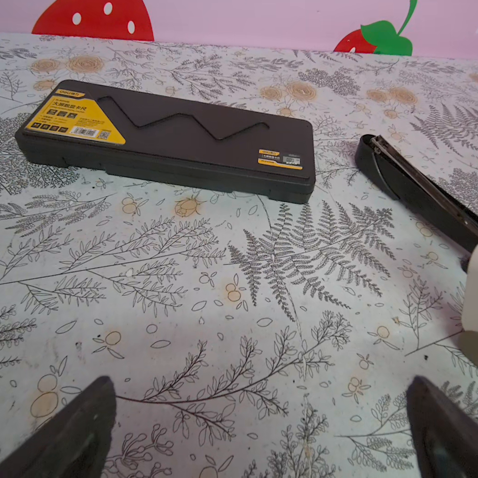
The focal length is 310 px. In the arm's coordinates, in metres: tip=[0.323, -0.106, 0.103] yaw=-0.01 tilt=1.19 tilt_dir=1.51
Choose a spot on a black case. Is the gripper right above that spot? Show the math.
Black case: pixel (170, 139)
Going straight down, the gripper lands at: (240, 442)
Error right in the image ≈ -0.071 m
Error up in the image ≈ 0.199 m
Image right, in the arm's axes = (cos(yaw), sin(yaw)) = (cos(-0.01), sin(-0.01)) = (1.000, -0.010)
Image up, in the arm's axes = (-sin(yaw), cos(yaw)) = (0.010, 1.000)
Move = error right × image right + error up × image up = -0.071 × (1.000, -0.010) + 0.199 × (0.010, 1.000) = (-0.069, 0.200) m
Target = tip + move = (0.323, -0.106) + (-0.069, 0.200) = (0.254, 0.094) m
Distance to move = √((-0.069)² + 0.200²) = 0.212 m
Lined up (within 0.02 m)? 0.212 ≥ 0.02, so no
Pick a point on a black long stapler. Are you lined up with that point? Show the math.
Black long stapler: pixel (426, 205)
Going straight down, the gripper lands at: (240, 442)
Error right in the image ≈ 0.157 m
Error up in the image ≈ 0.160 m
Image right, in the arm's axes = (cos(yaw), sin(yaw)) = (cos(-0.01), sin(-0.01)) = (1.000, -0.010)
Image up, in the arm's axes = (-sin(yaw), cos(yaw)) = (0.010, 1.000)
Move = error right × image right + error up × image up = 0.157 × (1.000, -0.010) + 0.160 × (0.010, 1.000) = (0.159, 0.158) m
Target = tip + move = (0.323, -0.106) + (0.159, 0.158) = (0.482, 0.052) m
Distance to move = √(0.159² + 0.158²) = 0.224 m
Lined up (within 0.02 m)? 0.224 ≥ 0.02, so no
